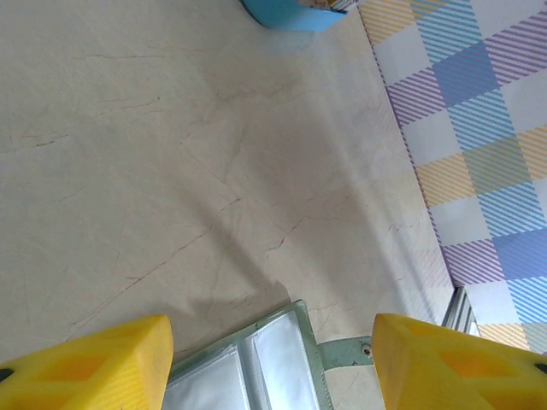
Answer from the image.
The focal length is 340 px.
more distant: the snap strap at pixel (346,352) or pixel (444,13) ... Pixel (444,13).
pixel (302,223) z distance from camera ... 30.5 cm.
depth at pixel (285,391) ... 22.3 cm.
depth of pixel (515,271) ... 63.3 cm.
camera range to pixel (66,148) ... 16.6 cm.
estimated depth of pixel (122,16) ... 21.3 cm.
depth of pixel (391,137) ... 58.3 cm.
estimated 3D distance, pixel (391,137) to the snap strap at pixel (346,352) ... 42.7 cm.
